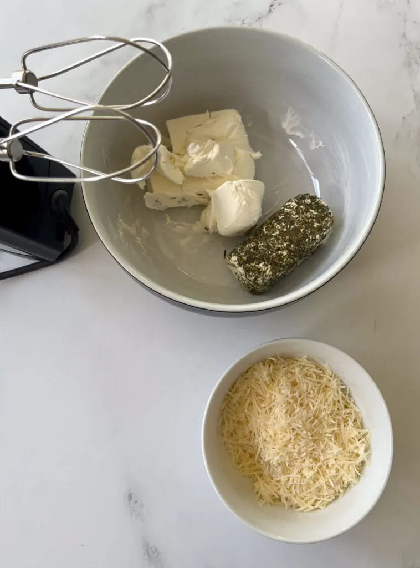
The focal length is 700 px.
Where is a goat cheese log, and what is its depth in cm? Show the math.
Location: (281, 243)
Endpoints: (238, 279), (326, 204)
Span in pixels = sqrt((326 - 238)^2 + (279 - 204)^2) = 116 px
Real span: about 9.3 cm
Distance from the camera = focal length * real span / span in pixels = 700 * 9.3 / 116 = 56.1 cm
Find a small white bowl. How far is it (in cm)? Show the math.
Location: (277, 513)
Endpoints: (273, 537), (334, 348)
Span in pixels = sqrt((334 - 273)^2 + (537 - 348)^2) = 199 px
Real span: about 15.5 cm
Distance from the camera = focal length * real span / span in pixels = 700 * 15.5 / 199 = 54.5 cm
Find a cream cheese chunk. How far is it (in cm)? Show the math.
Location: (234, 207)
Endpoints: (208, 229), (262, 183)
Span in pixels = sqrt((262 - 208)^2 + (229 - 183)^2) = 71 px
Real span: about 5.9 cm
Distance from the camera = focal length * real span / span in pixels = 700 * 5.9 / 71 = 58.2 cm
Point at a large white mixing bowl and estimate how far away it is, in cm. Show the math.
Location: (276, 127)
Endpoints: (103, 243), (358, 91)
Span in pixels = sqrt((358 - 103)^2 + (243 - 91)^2) = 297 px
Real span: about 25.1 cm
Distance from the camera = focal length * real span / span in pixels = 700 * 25.1 / 297 = 59.2 cm
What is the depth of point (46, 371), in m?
0.602
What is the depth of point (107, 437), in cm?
59.0
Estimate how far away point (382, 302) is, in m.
0.603
